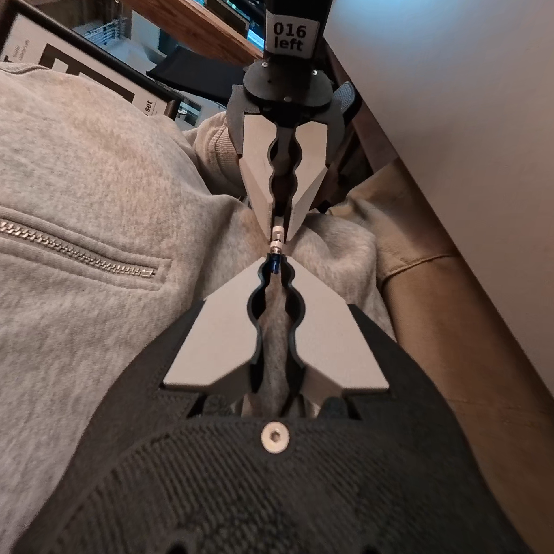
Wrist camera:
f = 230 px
The distance between the camera and the grey sweatshirt located at (90, 185) comes out to 16 cm.
The distance between the camera and pixel (461, 154) comes out to 13 cm.
The distance between the camera and pixel (18, 283) comes out to 10 cm.
The distance between the camera and pixel (119, 298) comes out to 12 cm.
The distance between the camera and pixel (370, 310) comes out to 15 cm.
The distance between the camera and pixel (174, 153) comes out to 22 cm.
